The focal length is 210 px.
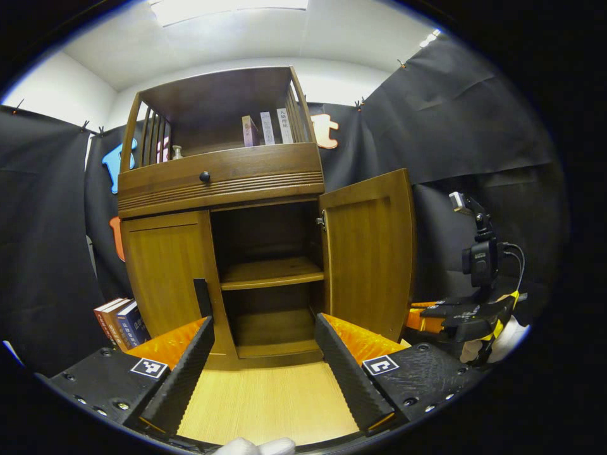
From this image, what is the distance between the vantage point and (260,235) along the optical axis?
2.649ft

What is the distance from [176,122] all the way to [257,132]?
417mm

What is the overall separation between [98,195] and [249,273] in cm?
101.9

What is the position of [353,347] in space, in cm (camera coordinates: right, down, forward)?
(3.3, 7.8, 9.6)

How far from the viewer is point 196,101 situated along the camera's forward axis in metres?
0.559

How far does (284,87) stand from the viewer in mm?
592

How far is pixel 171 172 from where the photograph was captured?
402 mm

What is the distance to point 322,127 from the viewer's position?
1048 millimetres

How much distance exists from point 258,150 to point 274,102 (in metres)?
0.457

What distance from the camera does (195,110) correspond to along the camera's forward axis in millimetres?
623

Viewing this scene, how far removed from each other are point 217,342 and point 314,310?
0.380 m

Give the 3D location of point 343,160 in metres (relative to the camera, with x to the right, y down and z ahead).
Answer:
(0.240, -0.429, 1.081)

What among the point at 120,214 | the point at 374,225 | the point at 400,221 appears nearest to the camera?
the point at 400,221

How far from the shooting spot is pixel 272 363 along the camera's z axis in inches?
20.33

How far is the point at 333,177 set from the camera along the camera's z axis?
1.062 metres

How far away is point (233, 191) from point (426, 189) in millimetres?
833

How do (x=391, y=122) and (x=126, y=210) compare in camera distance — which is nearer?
(x=126, y=210)

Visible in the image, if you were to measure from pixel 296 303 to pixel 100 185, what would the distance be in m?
1.262

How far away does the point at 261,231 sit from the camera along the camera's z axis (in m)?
0.808

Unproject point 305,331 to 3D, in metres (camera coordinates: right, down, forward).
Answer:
(0.023, 0.407, 0.618)

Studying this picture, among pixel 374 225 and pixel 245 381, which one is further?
pixel 245 381

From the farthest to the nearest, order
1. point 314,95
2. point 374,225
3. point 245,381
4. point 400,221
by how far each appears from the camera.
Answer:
point 314,95 > point 245,381 > point 374,225 > point 400,221

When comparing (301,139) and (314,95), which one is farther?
(314,95)
